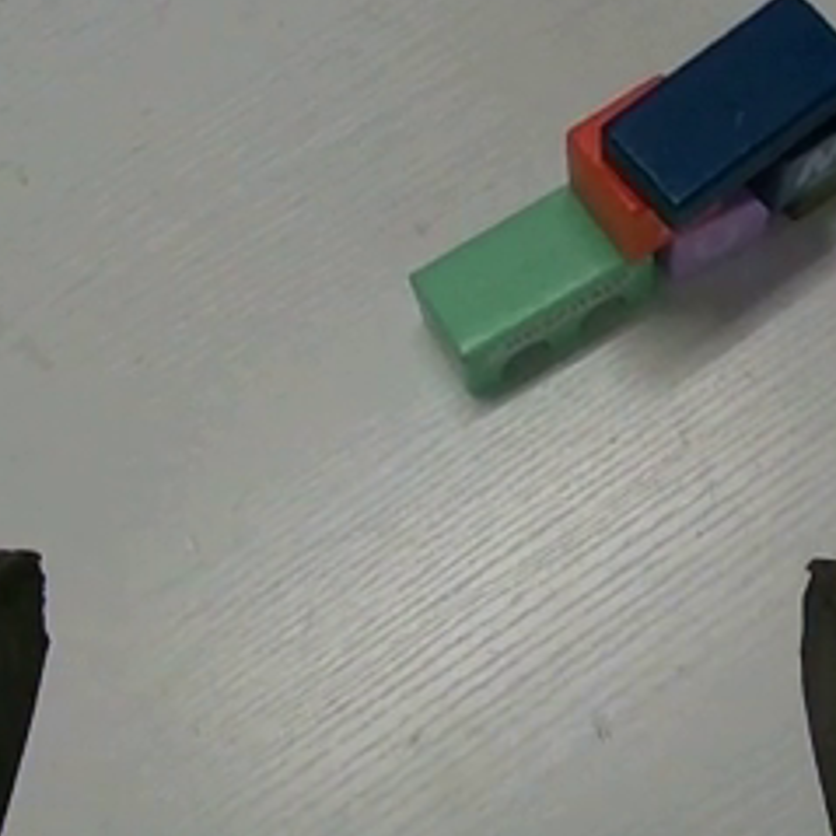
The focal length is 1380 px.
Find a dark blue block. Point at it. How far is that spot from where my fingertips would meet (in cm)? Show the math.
Where the fingertips would meet: pixel (413, 587), depth ≈ 14.9 cm
Dark blue block: pixel (774, 85), depth ≈ 32.4 cm
Ahead = object depth - fingertip depth = 32.4 - 14.9 = 17.5 cm
Right of the fingertips ≈ 7.9 cm
Down from the fingertips ≈ -9.9 cm
Distance = √(ahead² + right² + down²) = √(17.5² + 7.9² + (-9.9)²) = 21.6 cm
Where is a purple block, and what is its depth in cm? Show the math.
Pixel: (736, 236)
Edge pixels: (667, 262), (769, 208)
Apparent span = √((769 - 667)² + (262 - 208)²) = 115 px
Real span ≈ 3.1 cm
Depth = focal length × real span / apparent span = 1380 × 3.1 / 115 = 37.2 cm
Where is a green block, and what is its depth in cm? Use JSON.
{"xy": [533, 288], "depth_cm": 36.5}
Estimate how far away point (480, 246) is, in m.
0.370
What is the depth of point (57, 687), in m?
0.377
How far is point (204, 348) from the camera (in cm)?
40.1
